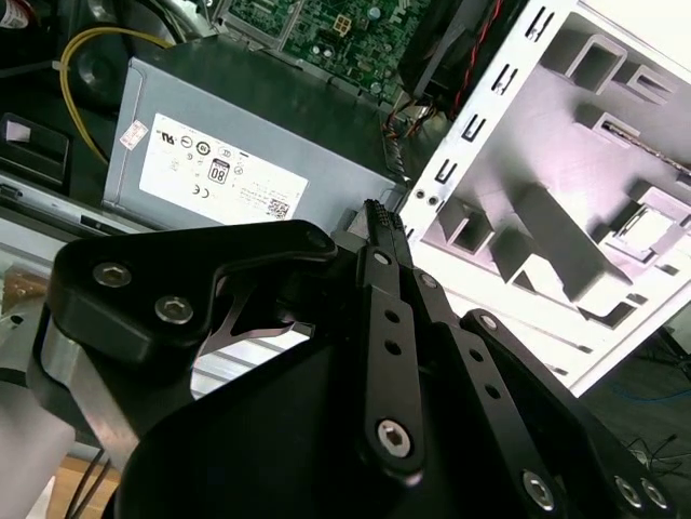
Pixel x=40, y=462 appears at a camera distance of 38.4 cm.
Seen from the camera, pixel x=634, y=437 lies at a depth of 184.4 cm.
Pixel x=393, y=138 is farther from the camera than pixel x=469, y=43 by 9.0 cm.
